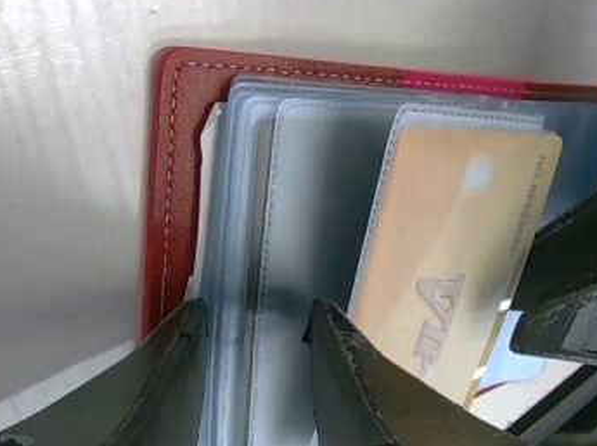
Q: Could you tell me how far to the left or right the tan credit card @ (x=462, y=196) is from the fingers? Use a full sentence.
A: The side-to-side move that centers the gripper on the tan credit card @ (x=462, y=196) is 46 millimeters right.
Q: The tan credit card @ (x=462, y=196) — how far ahead of the fingertips along the approach axis? Use a full sentence.
A: Along where the gripper points, the separation between its tips and the tan credit card @ (x=462, y=196) is 20 millimeters.
Q: gap between jaw tips and the red cover @ (x=194, y=75)? Use a full sentence.
A: Measured at the fingertips, my distance to the red cover @ (x=194, y=75) is 53 millimeters.
